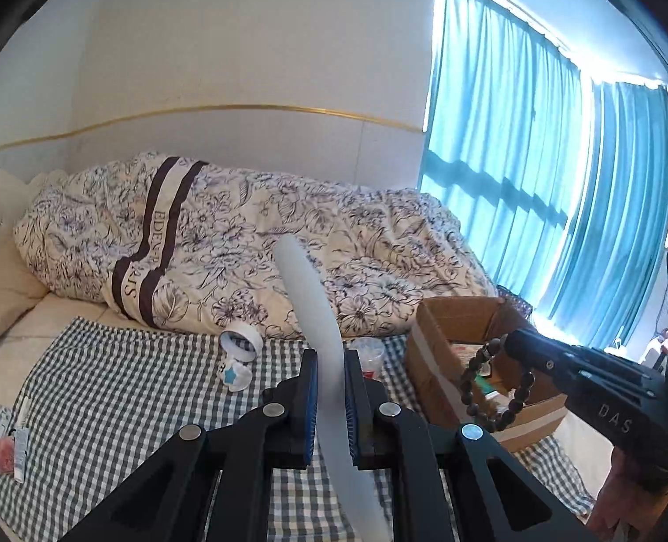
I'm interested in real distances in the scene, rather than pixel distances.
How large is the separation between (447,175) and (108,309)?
5.395 ft

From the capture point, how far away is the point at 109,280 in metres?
0.460

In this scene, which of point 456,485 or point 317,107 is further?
point 317,107

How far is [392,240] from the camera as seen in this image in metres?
0.727

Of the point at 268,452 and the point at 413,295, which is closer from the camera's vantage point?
the point at 268,452

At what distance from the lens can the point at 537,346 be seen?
12.3cm

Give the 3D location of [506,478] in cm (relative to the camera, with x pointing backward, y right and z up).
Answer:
(-4.5, 4.7, -5.4)

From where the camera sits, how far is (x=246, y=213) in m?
0.774

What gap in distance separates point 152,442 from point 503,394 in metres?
0.640

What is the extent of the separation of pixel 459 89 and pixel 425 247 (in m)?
1.158

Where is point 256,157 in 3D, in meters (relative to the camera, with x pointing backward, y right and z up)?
(-1.145, -0.354, 0.531)

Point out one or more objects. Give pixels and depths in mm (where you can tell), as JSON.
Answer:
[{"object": "checked cloth", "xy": [118, 384], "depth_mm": 347}, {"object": "bead bracelet", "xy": [497, 390]}, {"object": "upright white strip", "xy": [312, 305], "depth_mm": 125}]

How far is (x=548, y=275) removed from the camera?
180.2 cm

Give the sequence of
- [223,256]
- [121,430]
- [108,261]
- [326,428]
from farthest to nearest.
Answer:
[223,256]
[108,261]
[121,430]
[326,428]

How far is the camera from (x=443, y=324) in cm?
49.0

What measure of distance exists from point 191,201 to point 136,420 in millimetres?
624

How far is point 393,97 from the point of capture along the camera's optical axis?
111.4cm

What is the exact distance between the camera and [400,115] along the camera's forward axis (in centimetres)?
115.9
